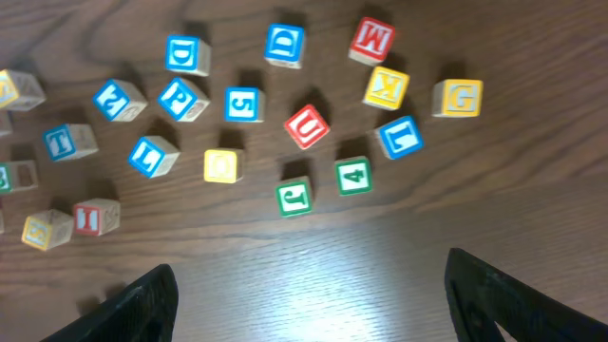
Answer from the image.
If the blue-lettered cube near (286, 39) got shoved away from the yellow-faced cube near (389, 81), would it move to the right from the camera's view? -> no
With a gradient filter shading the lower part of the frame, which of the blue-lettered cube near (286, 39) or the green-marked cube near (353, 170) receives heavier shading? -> the green-marked cube
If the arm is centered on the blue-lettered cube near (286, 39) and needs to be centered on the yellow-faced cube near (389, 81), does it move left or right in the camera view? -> right
